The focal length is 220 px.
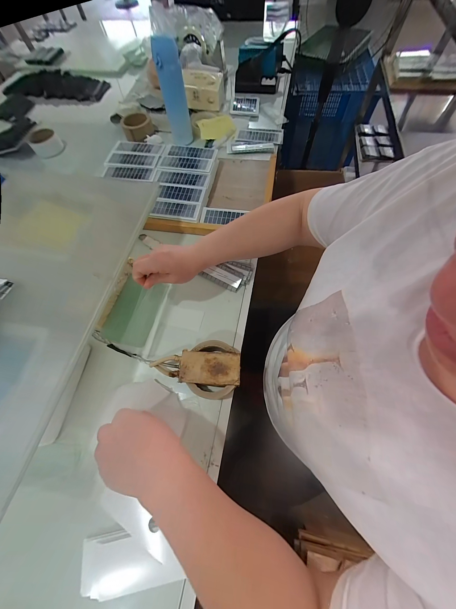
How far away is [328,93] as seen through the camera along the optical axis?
1.19 metres

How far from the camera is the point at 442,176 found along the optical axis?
0.19 m

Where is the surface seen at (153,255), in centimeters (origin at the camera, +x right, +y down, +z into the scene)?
(-12.0, -7.9, 34.7)

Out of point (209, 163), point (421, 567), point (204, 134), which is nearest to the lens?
point (421, 567)

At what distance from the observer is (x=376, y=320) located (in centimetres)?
22.6

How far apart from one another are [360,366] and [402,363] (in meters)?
0.04

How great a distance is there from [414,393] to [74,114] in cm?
131.9

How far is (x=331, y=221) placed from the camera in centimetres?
30.7

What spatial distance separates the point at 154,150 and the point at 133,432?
680 mm

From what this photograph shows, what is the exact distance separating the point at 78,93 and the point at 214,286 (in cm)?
102.1

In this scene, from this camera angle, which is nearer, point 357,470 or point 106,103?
point 357,470

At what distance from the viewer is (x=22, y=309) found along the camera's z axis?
1.133 feet

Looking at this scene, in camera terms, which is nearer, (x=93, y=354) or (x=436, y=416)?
(x=436, y=416)

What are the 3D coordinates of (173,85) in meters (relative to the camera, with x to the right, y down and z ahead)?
(-0.143, -0.567, 0.558)

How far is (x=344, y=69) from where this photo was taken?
1.24 metres

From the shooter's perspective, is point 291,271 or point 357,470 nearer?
point 357,470

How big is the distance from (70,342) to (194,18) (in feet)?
4.90

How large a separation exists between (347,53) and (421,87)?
507mm

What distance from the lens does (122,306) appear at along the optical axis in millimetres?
419

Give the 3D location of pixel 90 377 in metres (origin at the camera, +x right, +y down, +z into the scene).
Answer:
(-0.255, 0.134, 0.398)

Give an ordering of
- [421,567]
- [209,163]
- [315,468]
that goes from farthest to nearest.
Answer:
[209,163], [315,468], [421,567]

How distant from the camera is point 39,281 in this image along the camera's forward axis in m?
0.36

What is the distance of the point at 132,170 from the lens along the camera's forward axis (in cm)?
57.5
